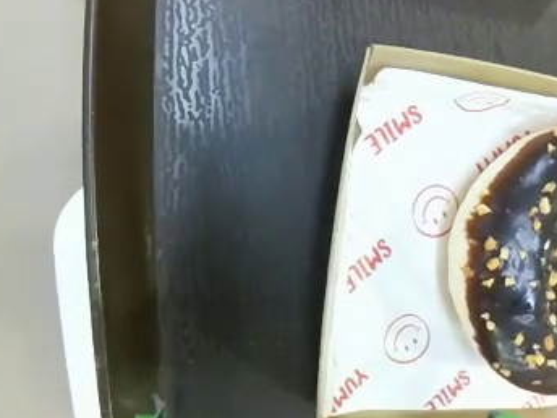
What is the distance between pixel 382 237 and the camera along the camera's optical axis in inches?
6.61

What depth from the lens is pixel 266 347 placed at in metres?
0.184

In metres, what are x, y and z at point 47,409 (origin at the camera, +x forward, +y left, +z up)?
(0.376, 0.165, -0.137)

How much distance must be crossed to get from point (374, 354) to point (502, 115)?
0.083 meters

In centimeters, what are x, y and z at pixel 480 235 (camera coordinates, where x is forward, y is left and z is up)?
(16.1, -5.8, -0.7)

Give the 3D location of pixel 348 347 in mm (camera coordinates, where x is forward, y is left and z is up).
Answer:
(176, -22, -43)

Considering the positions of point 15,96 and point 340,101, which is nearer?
point 340,101

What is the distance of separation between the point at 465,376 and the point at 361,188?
0.237 feet

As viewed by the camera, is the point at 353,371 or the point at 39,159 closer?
the point at 353,371

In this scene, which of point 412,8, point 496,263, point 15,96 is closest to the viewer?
point 496,263

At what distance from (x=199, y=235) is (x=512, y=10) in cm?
13.0

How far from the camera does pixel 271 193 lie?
0.179m

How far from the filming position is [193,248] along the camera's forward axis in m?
0.175

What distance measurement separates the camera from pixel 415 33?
0.179 m

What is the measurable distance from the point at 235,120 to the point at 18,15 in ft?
0.840

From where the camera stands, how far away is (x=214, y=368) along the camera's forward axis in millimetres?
181

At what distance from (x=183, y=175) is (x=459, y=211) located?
8.2 cm

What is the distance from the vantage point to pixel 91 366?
14.00 inches

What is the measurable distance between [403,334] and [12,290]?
0.947 feet

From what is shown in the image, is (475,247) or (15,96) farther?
(15,96)

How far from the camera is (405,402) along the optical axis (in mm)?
180

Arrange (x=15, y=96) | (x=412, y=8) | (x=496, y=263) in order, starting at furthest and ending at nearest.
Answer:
(x=15, y=96) → (x=412, y=8) → (x=496, y=263)

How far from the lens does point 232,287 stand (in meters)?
0.179
